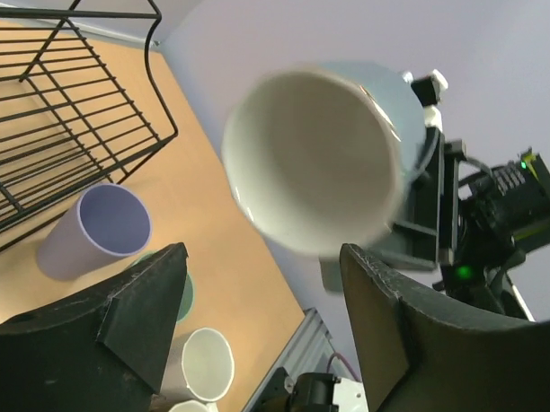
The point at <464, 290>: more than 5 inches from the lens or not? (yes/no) Yes
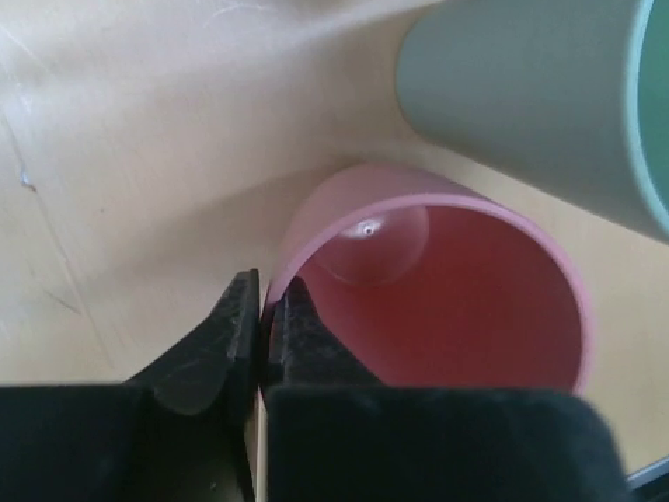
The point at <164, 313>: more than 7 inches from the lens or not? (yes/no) Yes
